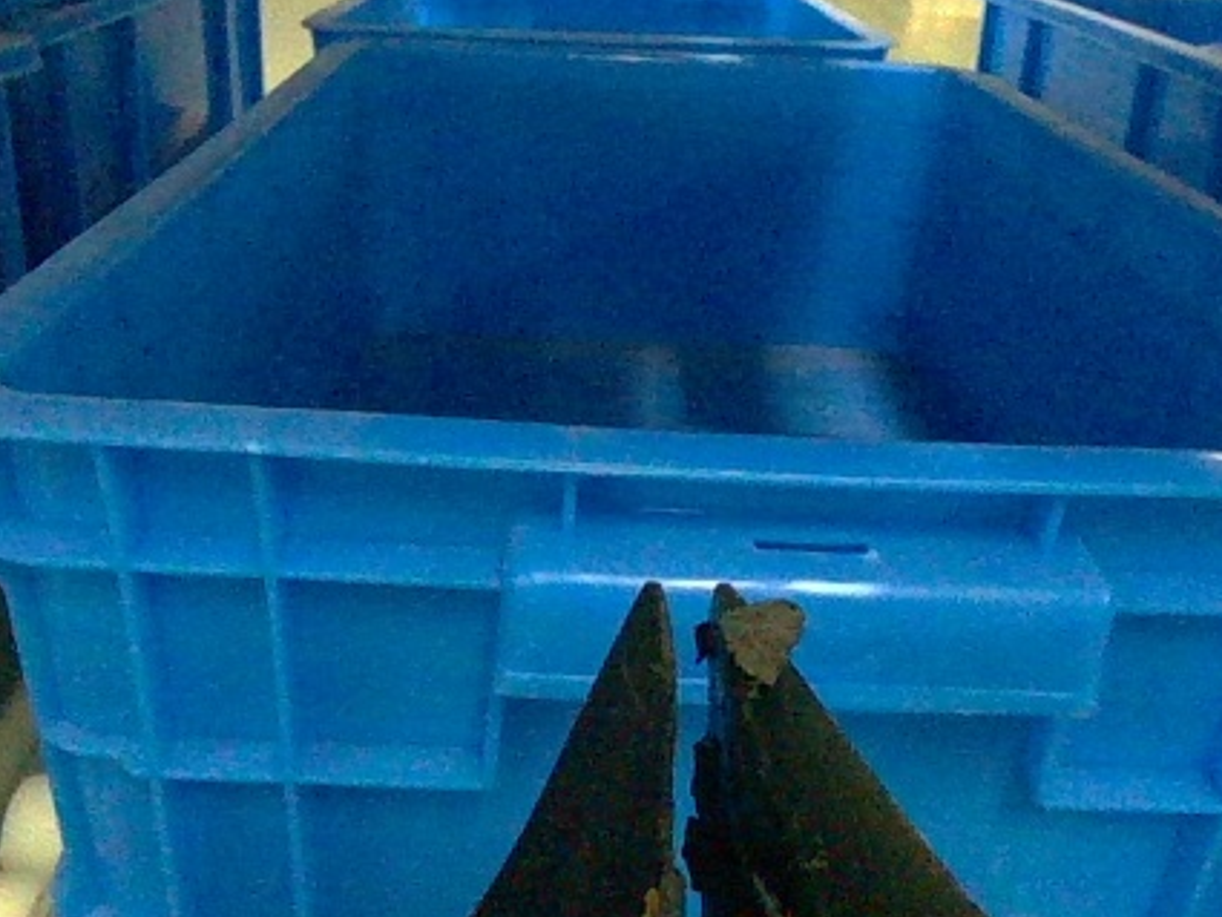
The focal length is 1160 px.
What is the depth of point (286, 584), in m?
0.20
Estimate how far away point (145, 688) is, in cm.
20.7
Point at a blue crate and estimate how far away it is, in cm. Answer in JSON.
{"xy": [438, 4], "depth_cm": 97.7}
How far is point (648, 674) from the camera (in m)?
0.09
